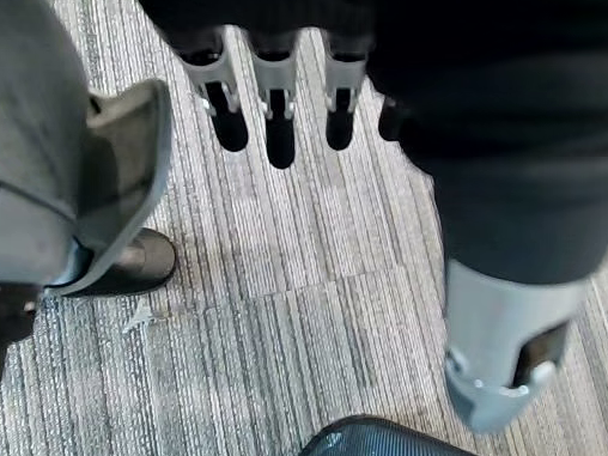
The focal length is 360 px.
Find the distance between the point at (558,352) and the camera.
6 centimeters.
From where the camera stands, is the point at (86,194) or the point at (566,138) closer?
The point at (566,138).
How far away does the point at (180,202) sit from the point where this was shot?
40 centimeters.
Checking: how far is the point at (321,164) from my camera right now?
44 centimeters.
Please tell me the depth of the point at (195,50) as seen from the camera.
10 centimeters.
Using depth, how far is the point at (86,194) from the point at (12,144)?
4 centimeters.
